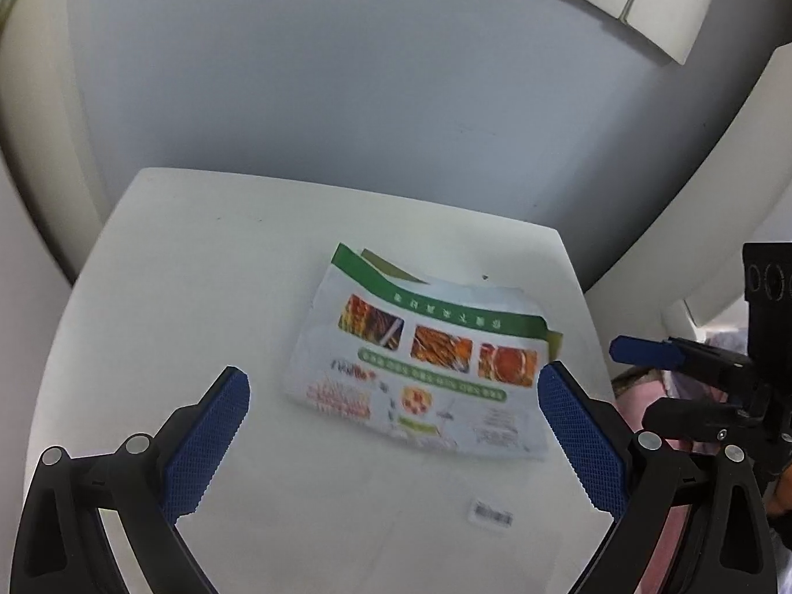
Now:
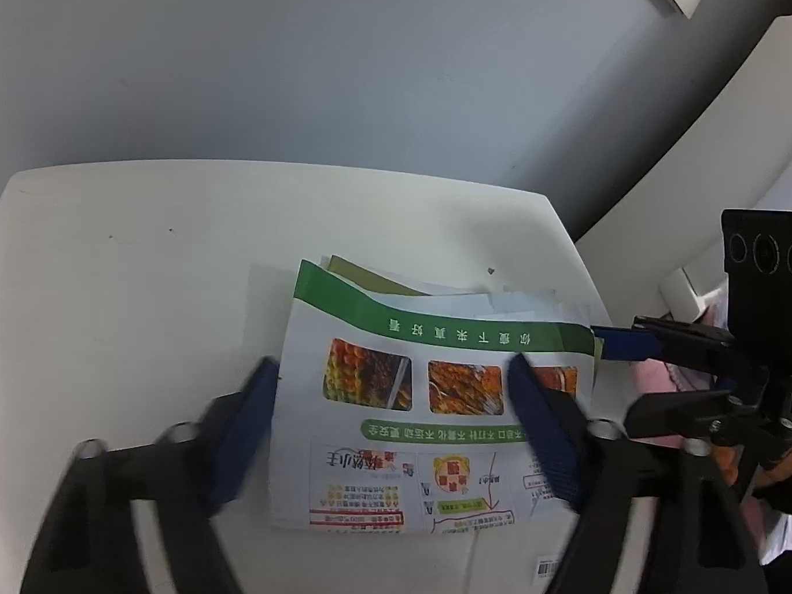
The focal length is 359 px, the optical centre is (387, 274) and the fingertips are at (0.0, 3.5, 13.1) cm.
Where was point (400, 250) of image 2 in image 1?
[414, 251]
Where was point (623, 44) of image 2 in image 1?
[621, 95]
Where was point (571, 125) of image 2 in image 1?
[581, 168]
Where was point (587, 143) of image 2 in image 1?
[600, 185]
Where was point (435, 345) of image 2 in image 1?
[424, 315]
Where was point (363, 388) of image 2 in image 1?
[365, 329]
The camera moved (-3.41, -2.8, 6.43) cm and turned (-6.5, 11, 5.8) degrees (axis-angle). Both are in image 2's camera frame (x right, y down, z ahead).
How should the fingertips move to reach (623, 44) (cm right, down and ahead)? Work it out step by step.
Same point in image 1: (621, 95)
Lens distortion: too large to triangulate
Depth by eye ≈ 17.5 cm
Right of the camera ≈ 17.0 cm
Down from the camera ≈ -16.5 cm
Offset = (right, down, depth) - fingertips = (17.0, -16.5, 17.5) - (0.0, 3.5, 13.1) = (17.0, -20.0, 4.4) cm
Would the fingertips close on that exact spot? no
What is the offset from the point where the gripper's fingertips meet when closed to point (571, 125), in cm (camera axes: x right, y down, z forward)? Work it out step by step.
Same point in image 1: (581, 168)
Lens distortion: significant, but it mostly cancels in the depth
Corrected for the turn = (581, 168) rotated by (6.5, -11, -5.8) degrees = (493, 117)
Disparity in x = 493 - 571 = -78 px
Pixels from centre = 493 - 387 = 106 px
Depth = (focal length · move right - pixels from centre · move ahead) / disparity = (359 · (-3.41) - 106 · 6.43) / (-78) = (-1224.19 - 681.58) / (-78) = -1905.77 / (-78) = 24.4 cm
Right of the camera ≈ 14.9 cm
Down from the camera ≈ -12.1 cm
Offset = (right, down, depth) - fingertips = (14.9, -12.1, 24.4) - (0.0, 3.5, 13.1) = (14.9, -15.6, 11.3) cm
Would the fingertips close on that exact spot? no
